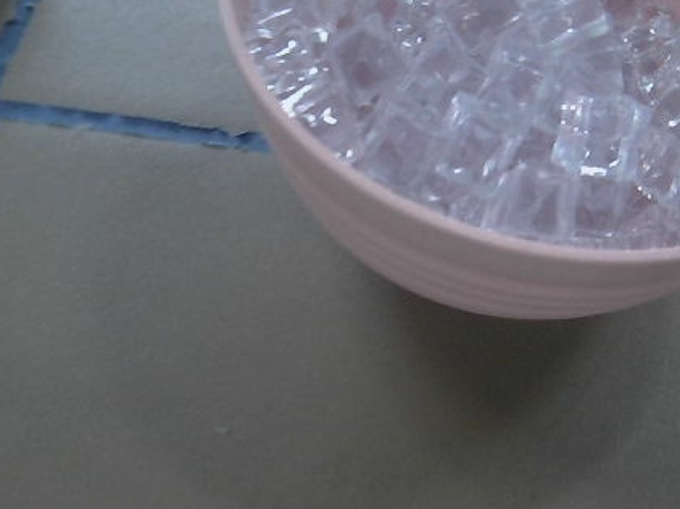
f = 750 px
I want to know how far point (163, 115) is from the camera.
31.9 cm
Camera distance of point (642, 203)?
23.7 cm
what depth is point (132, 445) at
24.4 cm
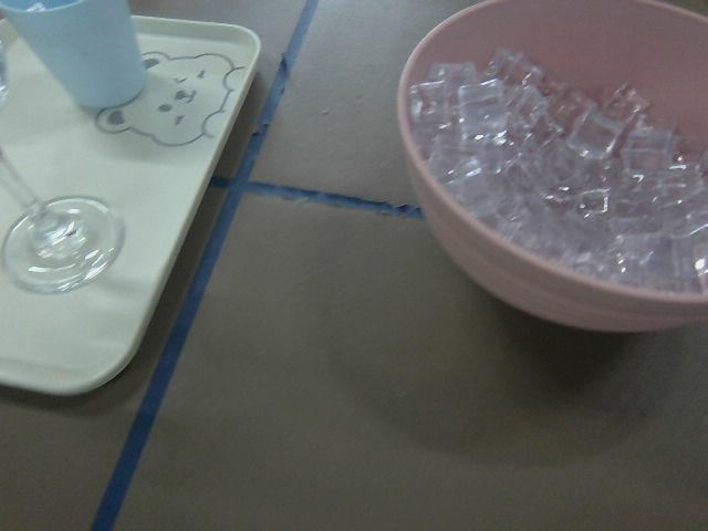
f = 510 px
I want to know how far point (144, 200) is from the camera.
32.9 cm
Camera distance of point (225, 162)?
34.9 cm
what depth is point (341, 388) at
26.5 cm
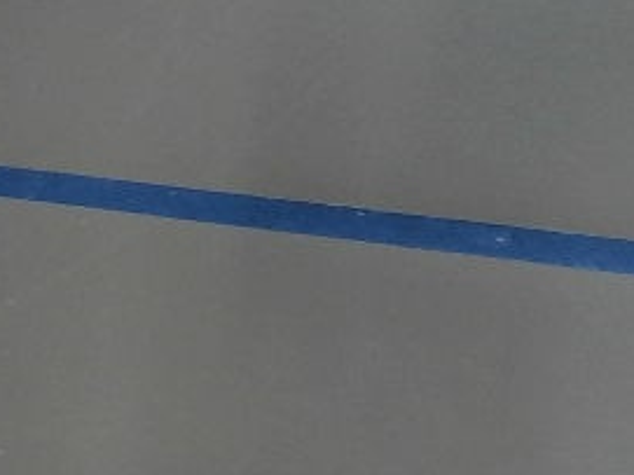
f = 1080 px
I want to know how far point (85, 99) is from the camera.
35.3 cm
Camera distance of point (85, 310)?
34.6 cm
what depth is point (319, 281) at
33.3 cm
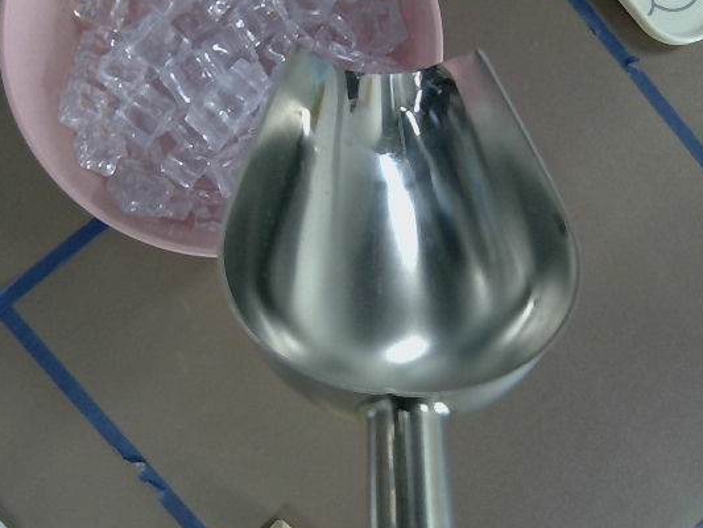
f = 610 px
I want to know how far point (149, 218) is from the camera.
30.1 cm
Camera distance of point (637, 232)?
39.6 cm
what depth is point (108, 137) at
30.8 cm
